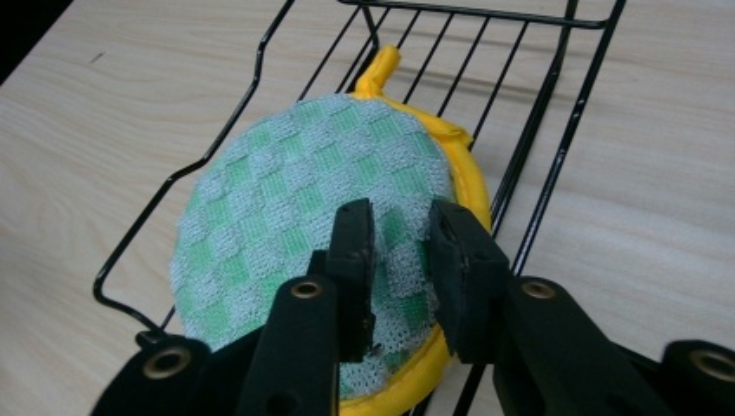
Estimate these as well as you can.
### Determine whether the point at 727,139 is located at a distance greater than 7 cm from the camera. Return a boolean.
True

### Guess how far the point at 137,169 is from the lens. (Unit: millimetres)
259 mm

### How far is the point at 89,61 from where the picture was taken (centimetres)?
33.9 cm

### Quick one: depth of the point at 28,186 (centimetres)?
29.1 cm

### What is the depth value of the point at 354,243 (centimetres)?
7.7 cm

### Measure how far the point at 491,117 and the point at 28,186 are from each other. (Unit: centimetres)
34.3 cm

